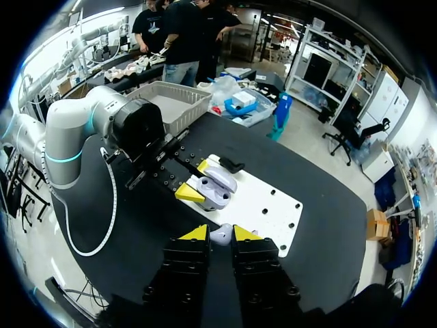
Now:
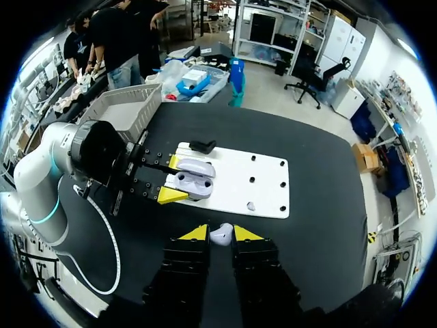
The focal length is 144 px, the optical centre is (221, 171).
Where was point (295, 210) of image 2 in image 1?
[294, 253]
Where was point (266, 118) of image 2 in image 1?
[297, 159]
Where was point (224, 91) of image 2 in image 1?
[266, 122]
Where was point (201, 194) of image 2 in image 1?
[217, 203]
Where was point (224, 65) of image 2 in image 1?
[274, 97]
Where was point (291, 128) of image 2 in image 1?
[317, 176]
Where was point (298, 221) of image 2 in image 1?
[293, 264]
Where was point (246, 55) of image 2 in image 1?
[296, 93]
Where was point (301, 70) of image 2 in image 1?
[343, 122]
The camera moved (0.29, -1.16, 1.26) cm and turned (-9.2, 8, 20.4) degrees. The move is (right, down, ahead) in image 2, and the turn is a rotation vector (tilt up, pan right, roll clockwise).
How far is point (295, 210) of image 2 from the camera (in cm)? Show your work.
In image 1: (294, 253)
Lens distortion: too large to triangulate
Estimated depth ≈ 31.5 cm
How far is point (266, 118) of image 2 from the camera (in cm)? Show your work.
In image 1: (297, 159)
Lens distortion: too large to triangulate
Estimated depth ≈ 45.3 cm
